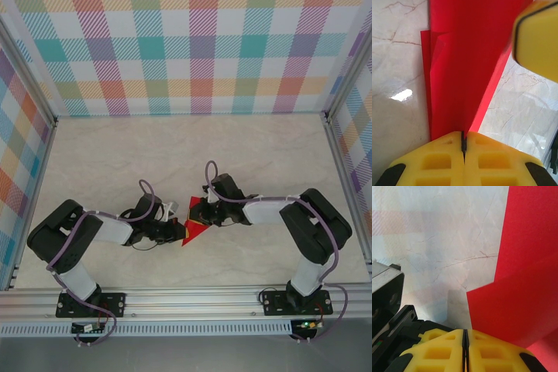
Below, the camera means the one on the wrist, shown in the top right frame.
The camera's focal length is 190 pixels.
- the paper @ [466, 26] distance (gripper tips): 2.2 in
